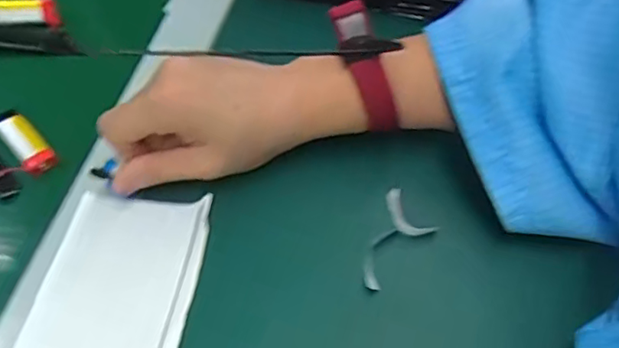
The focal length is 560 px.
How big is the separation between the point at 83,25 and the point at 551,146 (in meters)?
0.985

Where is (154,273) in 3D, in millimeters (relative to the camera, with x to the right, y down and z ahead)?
(-86, 58, 331)

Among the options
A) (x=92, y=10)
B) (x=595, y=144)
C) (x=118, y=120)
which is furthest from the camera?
(x=92, y=10)

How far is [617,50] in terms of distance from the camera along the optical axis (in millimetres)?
282

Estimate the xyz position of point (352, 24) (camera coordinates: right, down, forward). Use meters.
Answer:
(0.027, -0.086, 0.338)

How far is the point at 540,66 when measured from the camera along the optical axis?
11.89 inches

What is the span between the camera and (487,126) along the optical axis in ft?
1.013

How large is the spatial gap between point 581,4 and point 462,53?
0.068 metres

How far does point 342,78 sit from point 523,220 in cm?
13.2

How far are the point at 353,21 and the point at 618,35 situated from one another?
0.481ft

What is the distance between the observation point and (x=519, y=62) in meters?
0.306

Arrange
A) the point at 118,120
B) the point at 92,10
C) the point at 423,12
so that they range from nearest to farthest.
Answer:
the point at 118,120
the point at 423,12
the point at 92,10

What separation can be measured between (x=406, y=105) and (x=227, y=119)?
0.105m

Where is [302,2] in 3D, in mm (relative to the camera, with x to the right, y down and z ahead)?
(-2, -130, 452)

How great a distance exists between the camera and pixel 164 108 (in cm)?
31.5

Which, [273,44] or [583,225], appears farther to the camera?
[273,44]

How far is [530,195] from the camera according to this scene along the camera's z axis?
30.0cm

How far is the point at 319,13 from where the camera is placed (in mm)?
454

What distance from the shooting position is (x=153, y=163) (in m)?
0.335

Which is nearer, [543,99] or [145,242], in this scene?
[543,99]

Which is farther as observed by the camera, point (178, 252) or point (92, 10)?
point (92, 10)

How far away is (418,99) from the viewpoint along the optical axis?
1.098 ft
